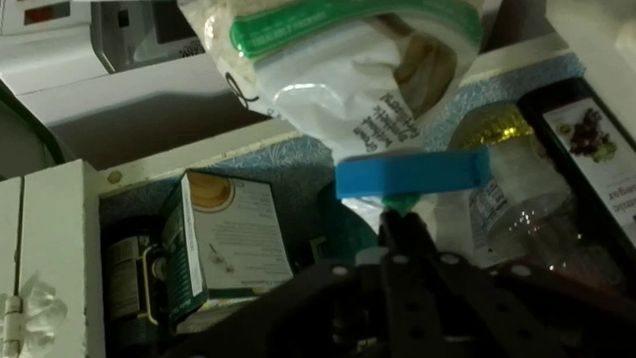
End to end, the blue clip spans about 5.4 centimetres.
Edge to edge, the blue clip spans 1.4 centimetres.
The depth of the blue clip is 15.1 centimetres.
